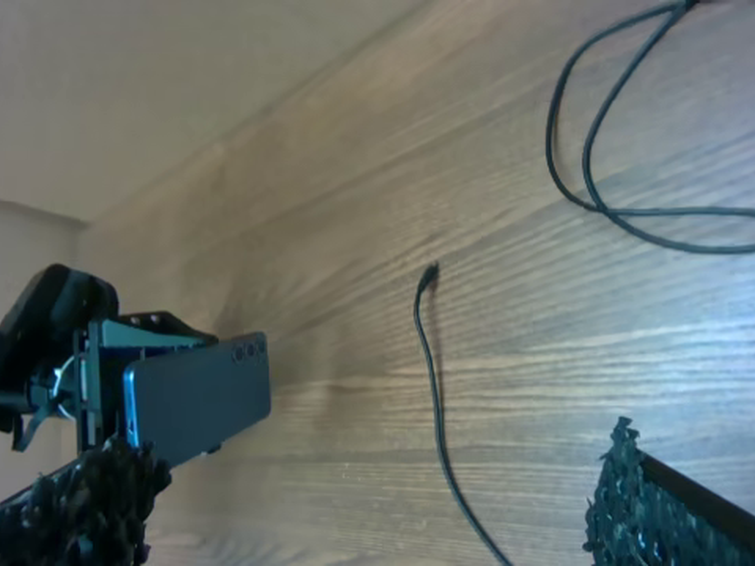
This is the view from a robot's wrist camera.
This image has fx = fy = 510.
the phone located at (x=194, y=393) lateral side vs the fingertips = Left
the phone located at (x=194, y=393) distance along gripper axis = 22.2 cm
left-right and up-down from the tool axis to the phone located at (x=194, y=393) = Left by 13.1 cm; down by 15.2 cm
